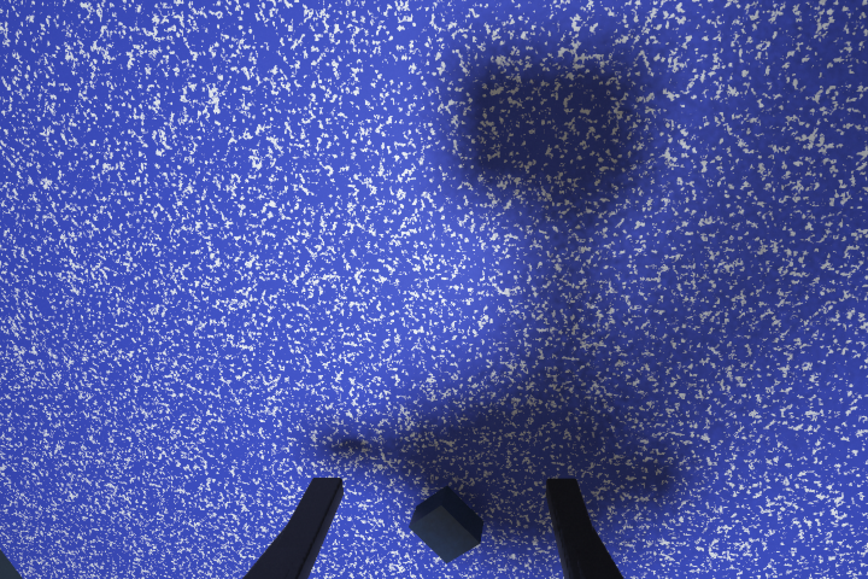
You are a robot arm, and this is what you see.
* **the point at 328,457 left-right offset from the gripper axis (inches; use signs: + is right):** -1.9
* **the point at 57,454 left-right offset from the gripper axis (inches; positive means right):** -7.0
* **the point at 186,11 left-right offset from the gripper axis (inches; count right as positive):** -2.9
